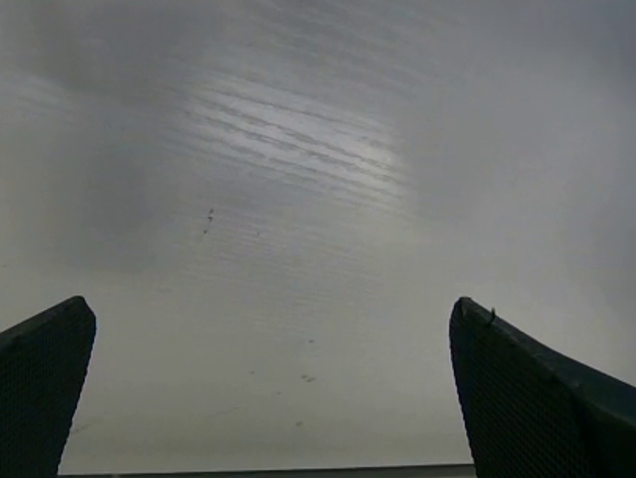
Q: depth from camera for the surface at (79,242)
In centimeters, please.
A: 21.2
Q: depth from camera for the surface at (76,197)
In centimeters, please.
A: 19.9
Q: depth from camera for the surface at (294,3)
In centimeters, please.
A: 18.2
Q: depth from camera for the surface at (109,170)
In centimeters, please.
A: 19.7
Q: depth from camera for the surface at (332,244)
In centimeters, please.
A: 25.3
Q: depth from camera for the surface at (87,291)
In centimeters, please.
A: 22.7
